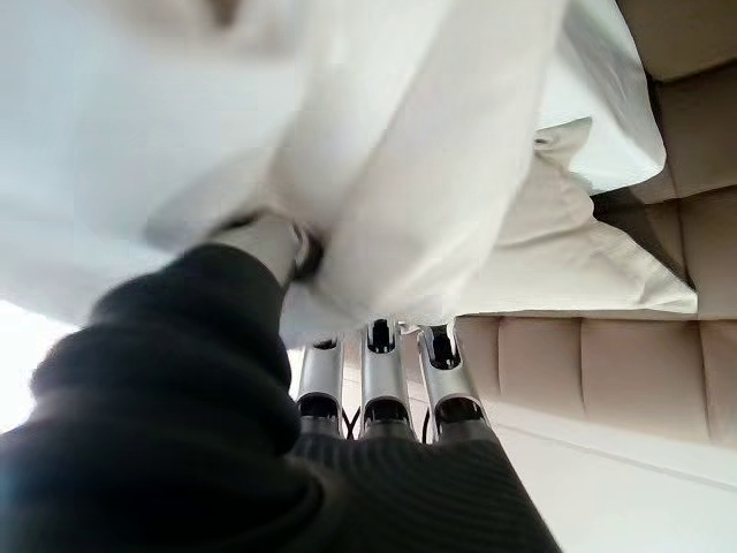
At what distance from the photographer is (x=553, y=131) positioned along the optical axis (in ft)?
1.665

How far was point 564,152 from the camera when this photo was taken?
20.76 inches

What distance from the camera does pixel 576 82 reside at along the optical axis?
0.441 m

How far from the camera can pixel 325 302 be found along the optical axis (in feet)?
0.364

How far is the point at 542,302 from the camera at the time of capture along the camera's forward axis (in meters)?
0.659

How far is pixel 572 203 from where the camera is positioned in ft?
1.901
